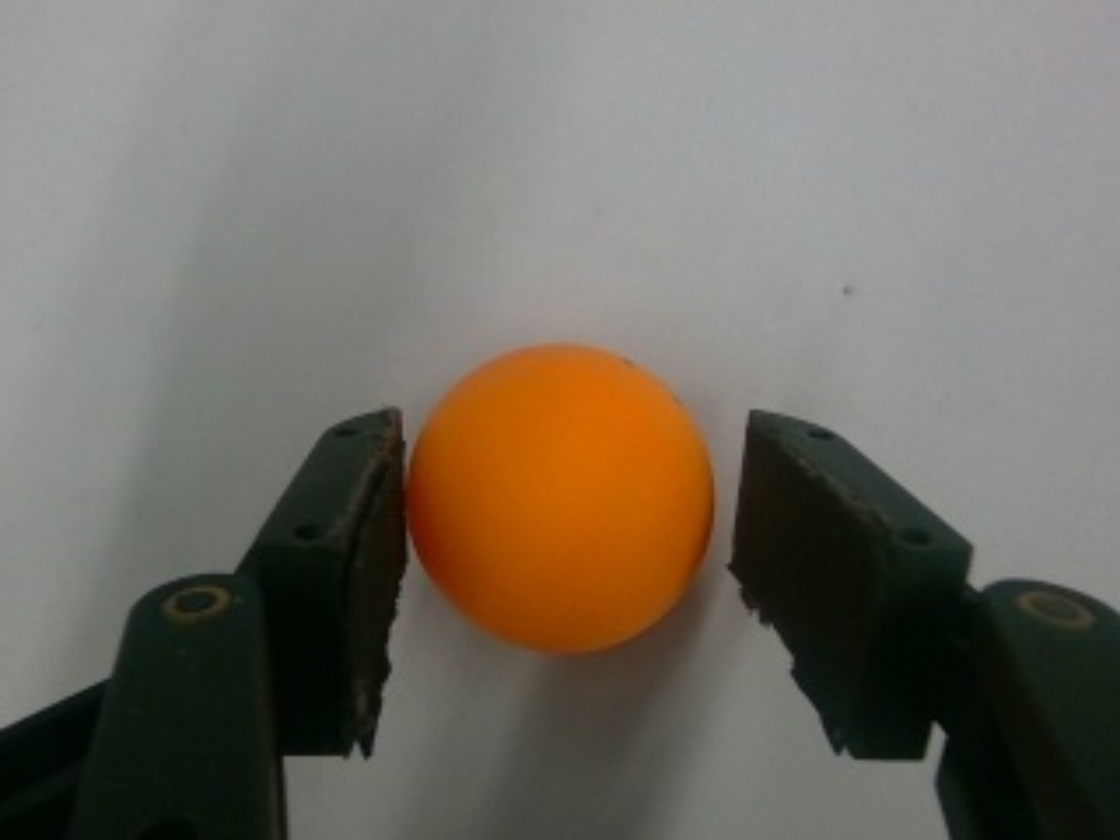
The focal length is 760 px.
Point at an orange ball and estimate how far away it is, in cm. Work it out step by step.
Position in the image: (561, 495)
Edge pixels: (560, 344), (560, 652)
Span in pixels = 652 - 344 = 308 px
True span ≈ 3.6 cm
Distance from the camera = focal length × true span / span in pixels = 760 × 3.6 / 308 = 8.9 cm
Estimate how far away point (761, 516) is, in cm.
9.2
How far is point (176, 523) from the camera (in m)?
0.138
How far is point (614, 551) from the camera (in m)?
0.089
